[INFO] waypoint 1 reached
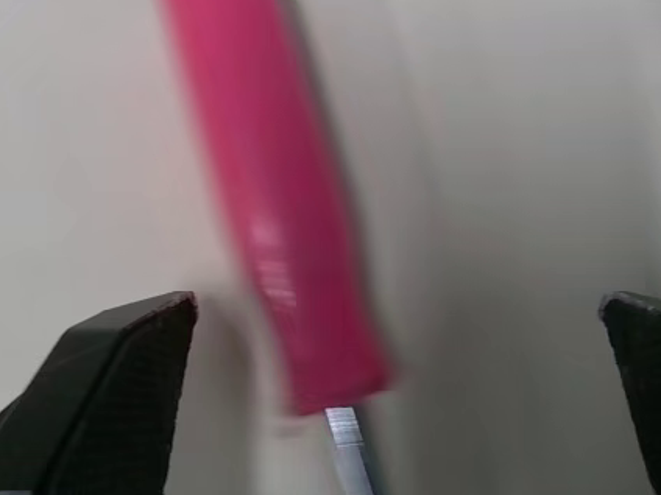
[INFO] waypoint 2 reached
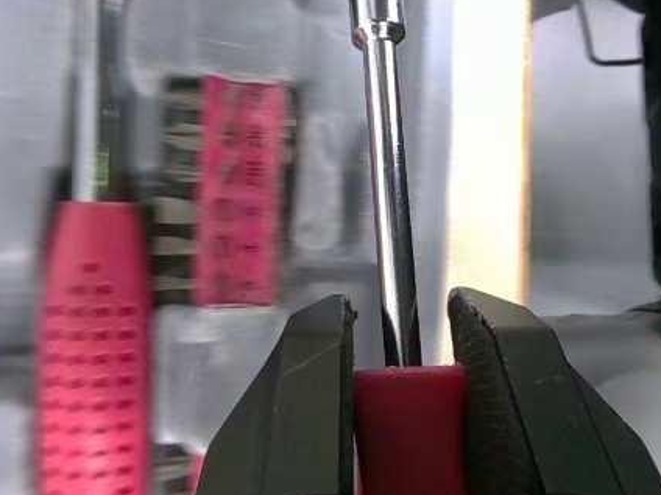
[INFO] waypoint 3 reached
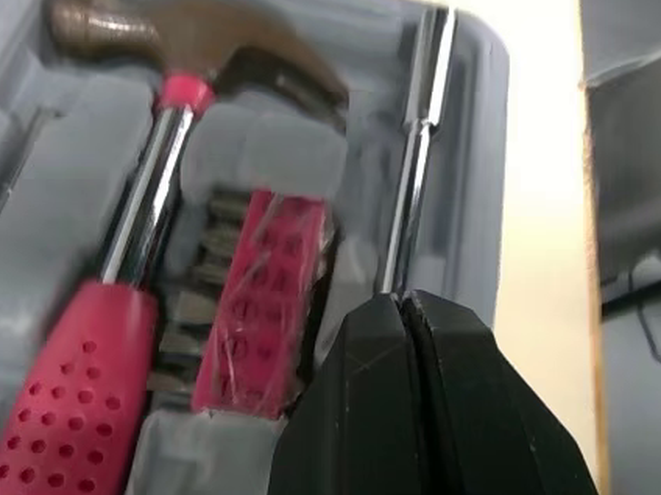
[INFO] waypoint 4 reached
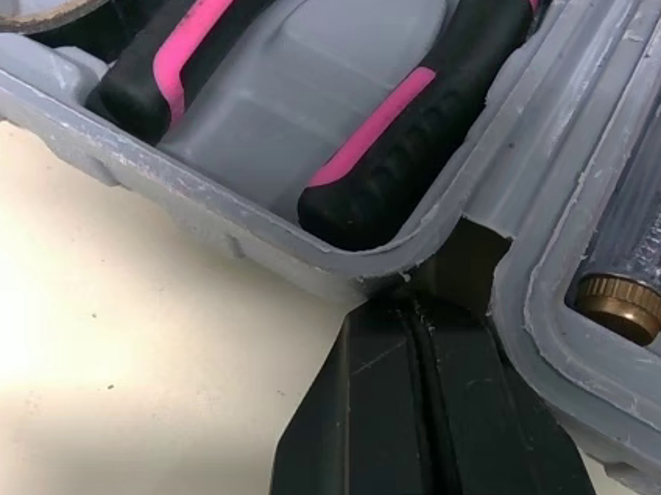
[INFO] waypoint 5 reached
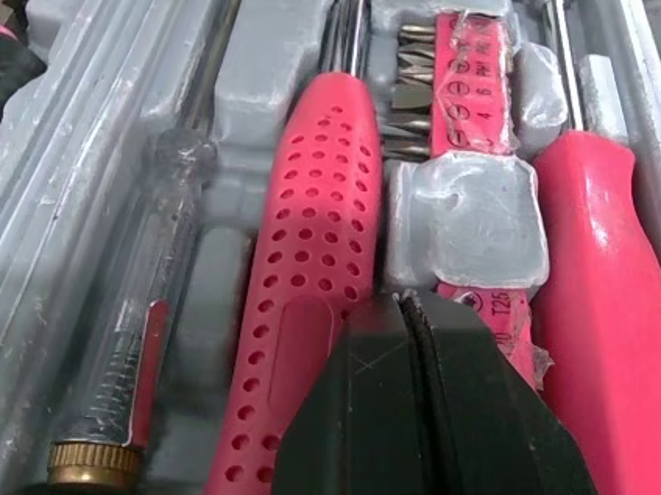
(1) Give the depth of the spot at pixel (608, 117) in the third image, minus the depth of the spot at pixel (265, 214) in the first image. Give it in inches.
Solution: 7.1 inches
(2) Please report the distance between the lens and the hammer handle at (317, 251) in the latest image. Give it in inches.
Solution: 4.0 inches
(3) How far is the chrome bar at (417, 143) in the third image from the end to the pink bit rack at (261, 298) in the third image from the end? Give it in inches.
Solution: 2.0 inches
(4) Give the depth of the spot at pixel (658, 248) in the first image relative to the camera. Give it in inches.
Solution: 4.8 inches
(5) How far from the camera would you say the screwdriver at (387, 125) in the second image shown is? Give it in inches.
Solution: 4.1 inches
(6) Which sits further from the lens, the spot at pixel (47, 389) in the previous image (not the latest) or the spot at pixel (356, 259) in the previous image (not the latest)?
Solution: the spot at pixel (47, 389) in the previous image (not the latest)
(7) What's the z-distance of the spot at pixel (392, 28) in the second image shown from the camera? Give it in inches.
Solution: 4.3 inches
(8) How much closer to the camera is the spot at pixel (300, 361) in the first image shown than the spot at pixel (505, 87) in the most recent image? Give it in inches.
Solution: 1.5 inches
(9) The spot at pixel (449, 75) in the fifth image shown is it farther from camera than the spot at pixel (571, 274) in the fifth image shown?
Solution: yes
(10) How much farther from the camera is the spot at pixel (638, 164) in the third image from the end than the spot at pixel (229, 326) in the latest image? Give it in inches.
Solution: 6.4 inches
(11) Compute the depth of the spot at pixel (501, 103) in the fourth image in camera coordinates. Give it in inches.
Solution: 3.7 inches
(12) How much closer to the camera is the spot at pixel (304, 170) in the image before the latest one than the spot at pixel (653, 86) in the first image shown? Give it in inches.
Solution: 1.3 inches
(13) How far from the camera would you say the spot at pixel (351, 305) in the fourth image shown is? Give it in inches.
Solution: 3.6 inches
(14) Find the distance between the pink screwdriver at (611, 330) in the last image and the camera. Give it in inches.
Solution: 3.8 inches
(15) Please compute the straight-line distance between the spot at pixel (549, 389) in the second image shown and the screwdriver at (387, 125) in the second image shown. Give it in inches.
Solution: 2.1 inches
